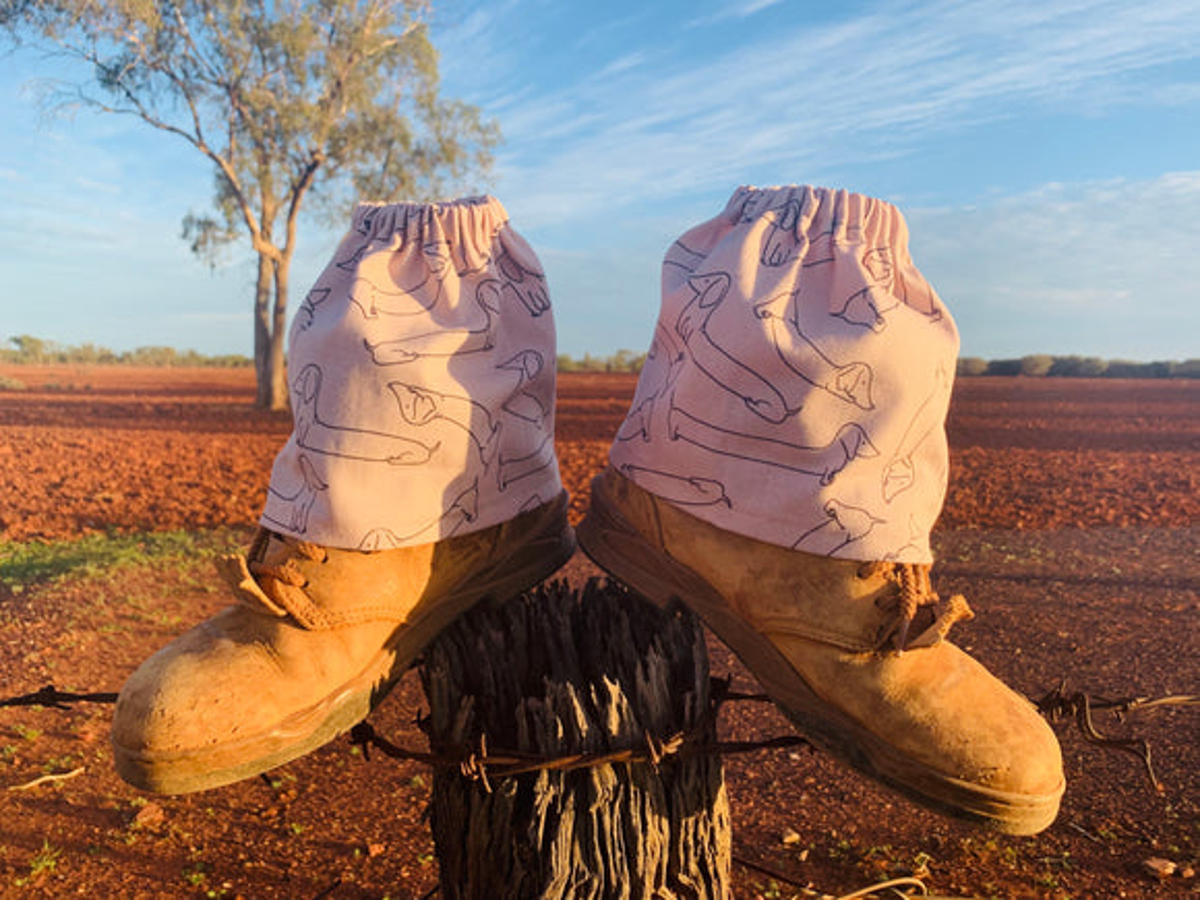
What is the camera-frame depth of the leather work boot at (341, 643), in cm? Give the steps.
Opposite edges: (172, 795), (565, 492)
True size parallel to the image plane ≈ 24.2 cm
Size in the image = √((565 - 172)² + (795 - 492)²) = 496 px
Focal length ≈ 880 px
Distance from the camera = focal length · true size / size in the image = 880 · 24.2 / 496 = 42.9 cm
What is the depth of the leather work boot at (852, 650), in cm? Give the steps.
Opposite edges: (609, 467), (1044, 829)
True size parallel to the image plane ≈ 27.7 cm
Size in the image = √((1044 - 609)² + (829 - 467)²) = 566 px
Distance from the camera = focal length · true size / size in the image = 880 · 27.7 / 566 = 43.1 cm
